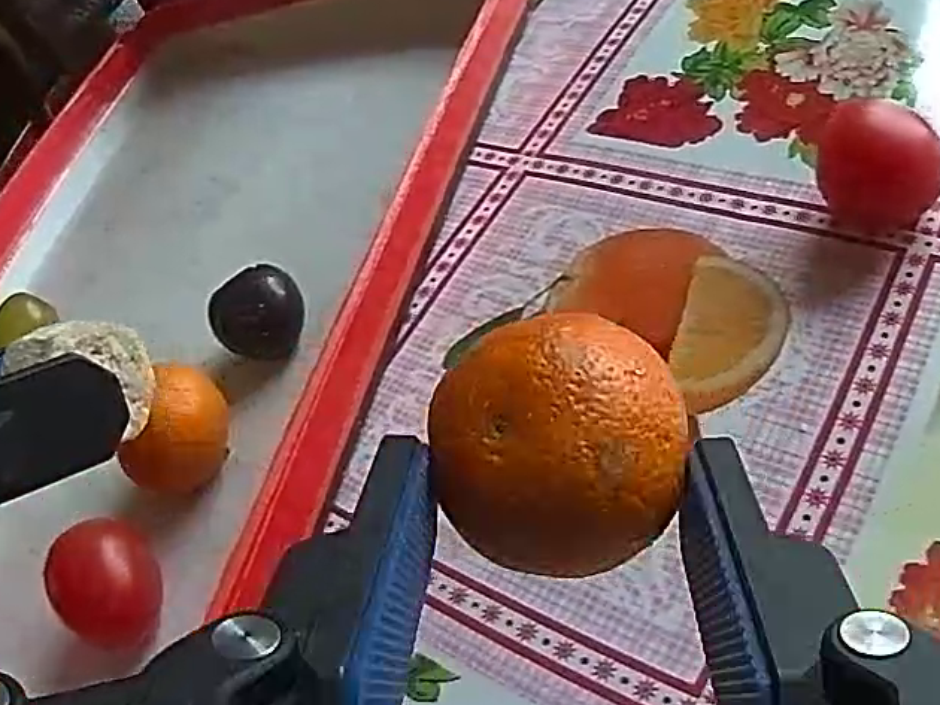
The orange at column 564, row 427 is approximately 0.03 m in width.
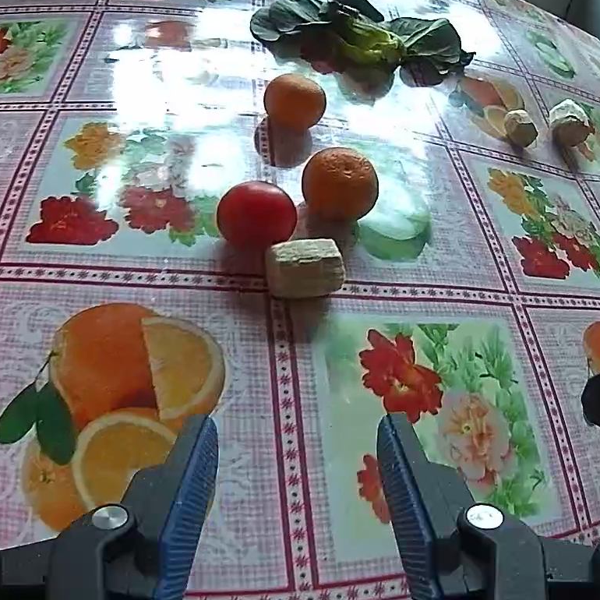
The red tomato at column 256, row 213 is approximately 0.03 m in width.
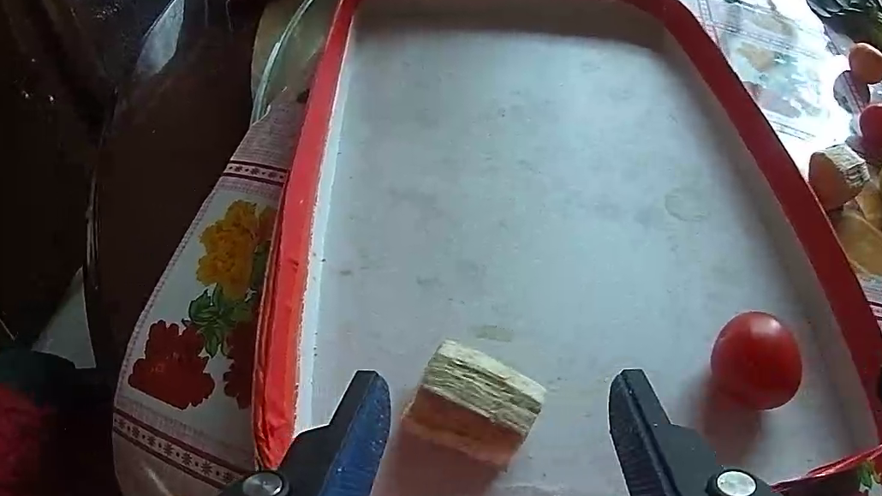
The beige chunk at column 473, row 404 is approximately 0.03 m in width.
